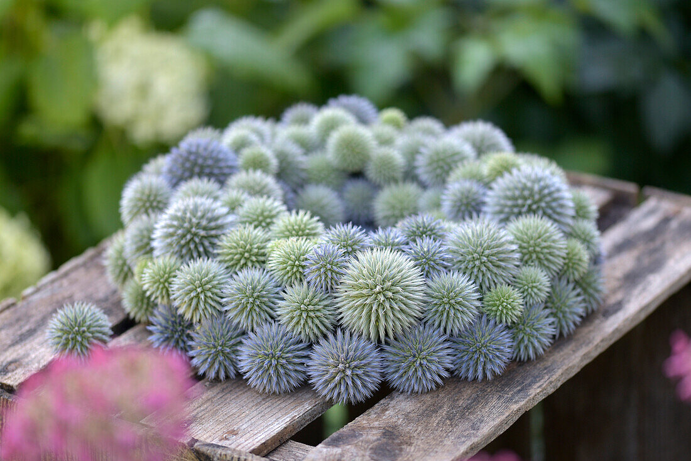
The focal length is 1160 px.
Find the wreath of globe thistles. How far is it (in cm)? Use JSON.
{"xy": [353, 250], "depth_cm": 61.6}
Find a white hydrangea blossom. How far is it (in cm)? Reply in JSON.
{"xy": [149, 83], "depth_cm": 102.3}
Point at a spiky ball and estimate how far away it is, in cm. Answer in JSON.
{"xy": [380, 294], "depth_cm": 59.2}
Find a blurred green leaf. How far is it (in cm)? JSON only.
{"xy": [246, 51], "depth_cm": 100.6}
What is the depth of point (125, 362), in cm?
59.6
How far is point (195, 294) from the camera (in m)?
0.62
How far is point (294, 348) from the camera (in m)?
0.61
